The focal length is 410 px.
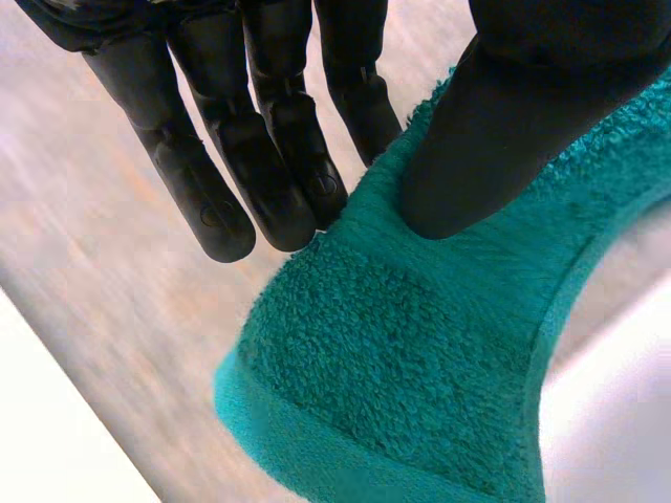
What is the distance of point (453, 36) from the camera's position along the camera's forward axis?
63.6cm

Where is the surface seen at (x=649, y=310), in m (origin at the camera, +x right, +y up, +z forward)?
(0.468, -0.083, 0.609)

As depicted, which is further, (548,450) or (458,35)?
(458,35)

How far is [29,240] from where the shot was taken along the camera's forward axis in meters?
0.551

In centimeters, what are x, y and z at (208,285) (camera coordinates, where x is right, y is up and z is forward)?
(-17.9, -4.3, 57.2)

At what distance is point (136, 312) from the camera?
560 mm

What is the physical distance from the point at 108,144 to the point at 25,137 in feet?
0.354

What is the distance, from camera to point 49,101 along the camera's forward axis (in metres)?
0.563

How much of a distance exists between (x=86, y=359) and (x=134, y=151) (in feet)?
0.960

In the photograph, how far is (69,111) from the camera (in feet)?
1.854

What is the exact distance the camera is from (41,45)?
56.5 cm

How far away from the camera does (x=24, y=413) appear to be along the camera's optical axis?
523mm

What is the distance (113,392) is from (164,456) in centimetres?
11.0

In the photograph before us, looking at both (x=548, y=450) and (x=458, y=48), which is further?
(x=458, y=48)

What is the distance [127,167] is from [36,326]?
0.804ft

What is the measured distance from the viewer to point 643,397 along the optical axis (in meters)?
0.486

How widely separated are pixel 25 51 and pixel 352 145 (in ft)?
1.540

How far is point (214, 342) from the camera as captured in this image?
1.866 feet

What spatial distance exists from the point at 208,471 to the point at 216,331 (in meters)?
0.189

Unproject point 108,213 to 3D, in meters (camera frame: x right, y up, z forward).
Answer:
(-0.314, 0.058, 0.564)
